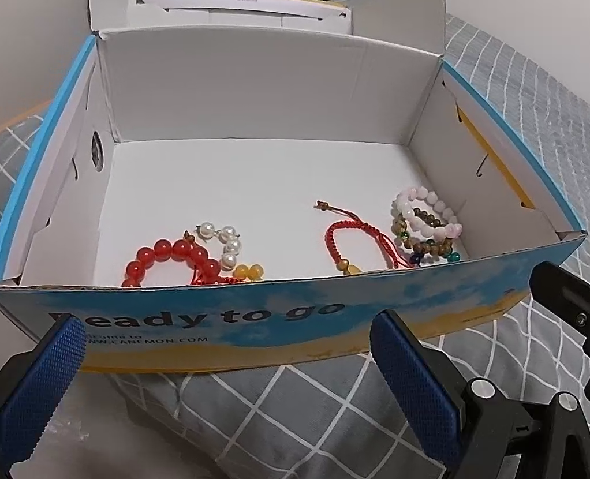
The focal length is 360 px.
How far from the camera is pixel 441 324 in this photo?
225mm

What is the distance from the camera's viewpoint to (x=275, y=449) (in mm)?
209

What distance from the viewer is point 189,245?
0.247 m

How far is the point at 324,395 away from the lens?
21.7cm

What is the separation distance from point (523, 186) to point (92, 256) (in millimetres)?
337

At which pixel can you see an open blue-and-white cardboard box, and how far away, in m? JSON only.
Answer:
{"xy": [229, 321], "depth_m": 0.142}

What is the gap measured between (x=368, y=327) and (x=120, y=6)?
17.54 inches

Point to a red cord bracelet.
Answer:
[351, 239]

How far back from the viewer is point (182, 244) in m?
0.245

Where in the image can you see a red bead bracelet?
(171,259)

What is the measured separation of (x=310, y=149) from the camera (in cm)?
35.7

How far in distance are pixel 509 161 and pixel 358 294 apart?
208 mm

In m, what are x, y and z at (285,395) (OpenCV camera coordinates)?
(-0.003, 0.101, 0.215)

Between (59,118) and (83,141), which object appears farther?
(83,141)

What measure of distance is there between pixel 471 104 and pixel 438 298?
8.22 inches

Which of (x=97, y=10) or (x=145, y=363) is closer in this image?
(x=145, y=363)

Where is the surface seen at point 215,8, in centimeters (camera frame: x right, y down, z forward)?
(-10.1, -33.4, 42.5)

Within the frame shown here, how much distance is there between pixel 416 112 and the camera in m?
0.364

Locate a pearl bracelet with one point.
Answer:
(223, 239)

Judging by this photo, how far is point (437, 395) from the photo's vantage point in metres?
0.074

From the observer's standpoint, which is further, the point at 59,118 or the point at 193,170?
the point at 193,170
